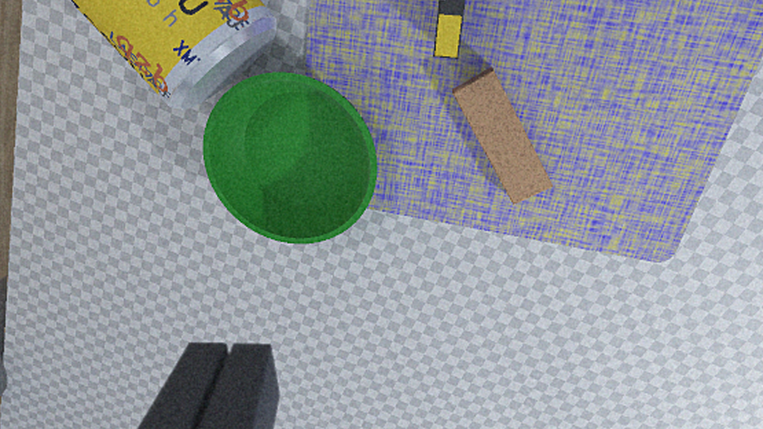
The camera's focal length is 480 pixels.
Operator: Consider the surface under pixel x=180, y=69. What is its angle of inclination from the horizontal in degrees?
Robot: 4
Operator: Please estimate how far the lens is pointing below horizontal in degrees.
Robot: 64
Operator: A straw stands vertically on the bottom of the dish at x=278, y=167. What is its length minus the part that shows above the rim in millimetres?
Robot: 25
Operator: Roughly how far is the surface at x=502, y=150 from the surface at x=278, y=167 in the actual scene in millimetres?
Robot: 143
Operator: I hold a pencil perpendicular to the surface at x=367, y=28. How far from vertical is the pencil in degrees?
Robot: 0
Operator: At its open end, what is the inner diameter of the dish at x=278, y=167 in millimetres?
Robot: 98
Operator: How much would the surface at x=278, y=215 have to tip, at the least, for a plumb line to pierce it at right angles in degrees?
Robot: 63
